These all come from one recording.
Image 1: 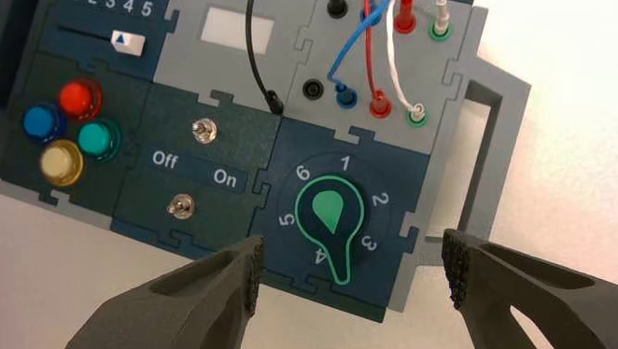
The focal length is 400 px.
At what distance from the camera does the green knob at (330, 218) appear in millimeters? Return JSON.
{"estimate_mm": 235}
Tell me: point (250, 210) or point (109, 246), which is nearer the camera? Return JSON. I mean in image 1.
{"estimate": "point (250, 210)"}
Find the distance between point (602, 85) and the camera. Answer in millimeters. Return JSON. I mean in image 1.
{"estimate_mm": 259}
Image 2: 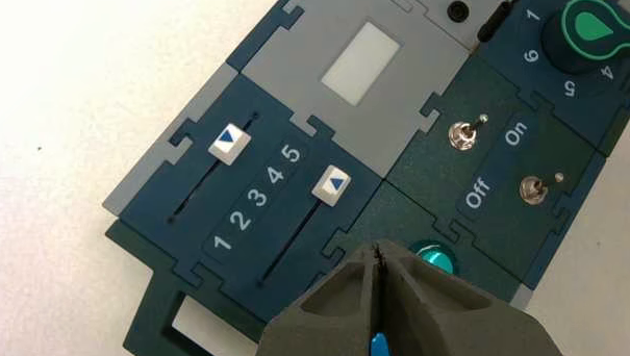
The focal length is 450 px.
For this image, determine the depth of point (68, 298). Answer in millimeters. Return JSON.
{"estimate_mm": 236}
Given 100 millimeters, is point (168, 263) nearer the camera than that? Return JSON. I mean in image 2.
{"estimate": false}
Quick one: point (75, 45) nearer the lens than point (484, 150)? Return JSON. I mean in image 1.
{"estimate": false}
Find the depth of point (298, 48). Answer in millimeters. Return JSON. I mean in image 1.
{"estimate_mm": 268}
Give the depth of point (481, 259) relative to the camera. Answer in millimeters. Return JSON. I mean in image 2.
{"estimate_mm": 253}
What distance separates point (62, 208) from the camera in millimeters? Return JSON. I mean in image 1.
{"estimate_mm": 298}
